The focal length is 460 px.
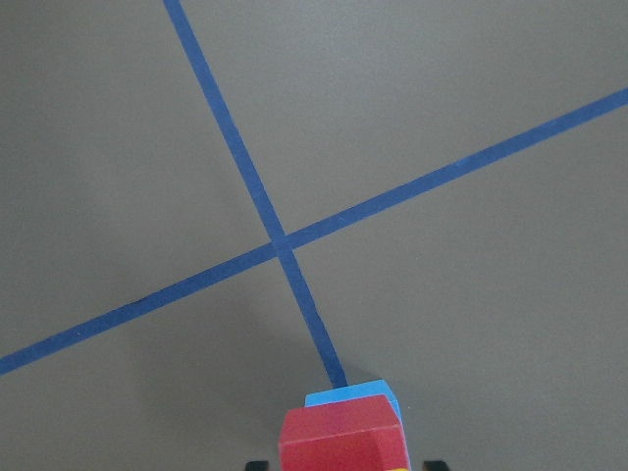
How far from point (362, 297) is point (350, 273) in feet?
0.056

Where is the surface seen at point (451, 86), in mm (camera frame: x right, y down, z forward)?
(90, -98, 297)

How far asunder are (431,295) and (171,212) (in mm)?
173

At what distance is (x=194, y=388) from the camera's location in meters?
0.281

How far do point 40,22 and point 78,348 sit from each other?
0.709ft

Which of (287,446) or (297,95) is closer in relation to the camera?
(287,446)

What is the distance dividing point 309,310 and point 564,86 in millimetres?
221

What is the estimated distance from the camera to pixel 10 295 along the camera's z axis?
28.6cm

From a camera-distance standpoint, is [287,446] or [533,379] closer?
[287,446]

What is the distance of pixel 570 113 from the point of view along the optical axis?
0.296 metres

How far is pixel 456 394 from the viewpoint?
0.281 m

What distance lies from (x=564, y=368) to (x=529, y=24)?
224mm

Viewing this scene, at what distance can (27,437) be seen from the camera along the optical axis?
0.278 metres

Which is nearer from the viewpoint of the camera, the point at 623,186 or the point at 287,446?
the point at 287,446

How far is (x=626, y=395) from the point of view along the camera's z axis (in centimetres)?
28.1

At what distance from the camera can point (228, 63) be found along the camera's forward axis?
0.298 meters

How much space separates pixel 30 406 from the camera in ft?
0.919

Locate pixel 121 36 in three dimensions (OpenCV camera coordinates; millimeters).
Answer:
(-127, -132, 300)

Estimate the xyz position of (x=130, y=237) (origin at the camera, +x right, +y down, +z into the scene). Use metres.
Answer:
(-0.117, 0.000, 0.289)

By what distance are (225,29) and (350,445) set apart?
0.260 metres

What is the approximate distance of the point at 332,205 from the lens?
291 millimetres
